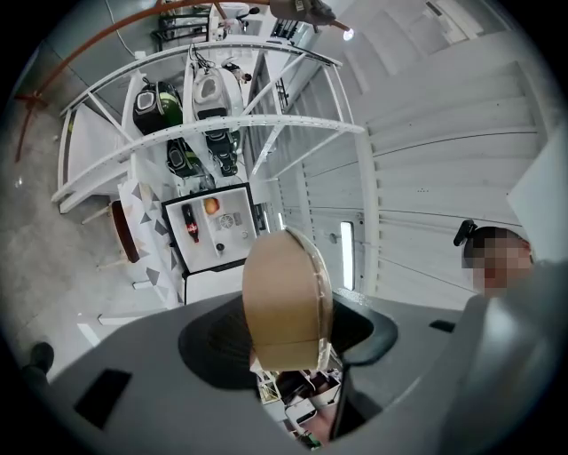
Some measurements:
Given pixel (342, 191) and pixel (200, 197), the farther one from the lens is pixel (342, 191).
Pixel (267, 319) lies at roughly 8.1 cm from the camera.
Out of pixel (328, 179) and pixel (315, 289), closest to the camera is pixel (315, 289).
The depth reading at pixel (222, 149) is 93.9 cm.
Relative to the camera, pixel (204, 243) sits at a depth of 79.5 cm.
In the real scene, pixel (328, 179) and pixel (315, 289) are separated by 268.8 cm, point to point.
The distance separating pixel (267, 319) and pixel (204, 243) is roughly 88.8 cm.
